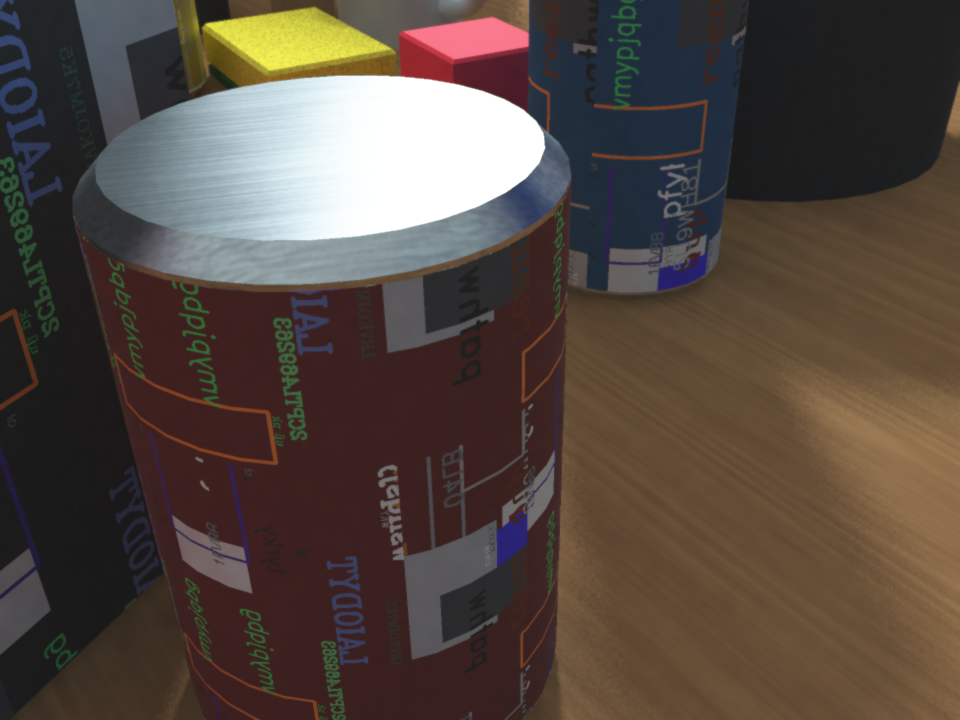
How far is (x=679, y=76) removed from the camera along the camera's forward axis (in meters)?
0.291

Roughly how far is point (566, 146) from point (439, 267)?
192 mm

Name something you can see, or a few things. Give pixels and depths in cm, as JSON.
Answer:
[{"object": "can", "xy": [344, 389], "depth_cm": 13.3}]

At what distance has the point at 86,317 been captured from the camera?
7.54 inches

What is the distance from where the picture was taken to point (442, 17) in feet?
1.913

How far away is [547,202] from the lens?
0.141 m

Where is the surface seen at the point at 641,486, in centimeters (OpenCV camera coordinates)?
(4.0, 3.2, 25.4)

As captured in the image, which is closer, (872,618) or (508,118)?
(508,118)

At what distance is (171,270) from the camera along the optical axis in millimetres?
127

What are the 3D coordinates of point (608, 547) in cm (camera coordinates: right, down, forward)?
(3.0, 4.4, 23.6)

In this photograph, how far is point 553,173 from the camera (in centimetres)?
14.6

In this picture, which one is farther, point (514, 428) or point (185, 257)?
point (514, 428)

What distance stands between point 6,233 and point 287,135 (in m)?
0.054

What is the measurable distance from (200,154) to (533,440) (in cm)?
6.6

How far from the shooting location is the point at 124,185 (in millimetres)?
140

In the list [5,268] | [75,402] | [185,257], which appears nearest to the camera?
[185,257]

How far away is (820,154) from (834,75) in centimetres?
3.0

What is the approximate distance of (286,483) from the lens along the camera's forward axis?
14.1cm
